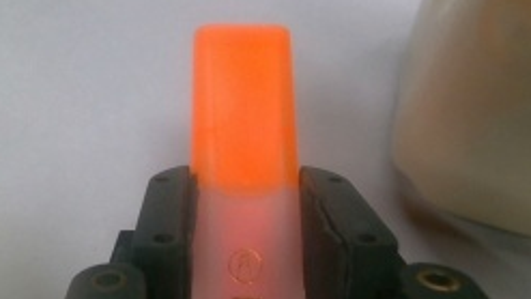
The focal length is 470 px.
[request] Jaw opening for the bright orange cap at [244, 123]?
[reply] Around 18mm across.
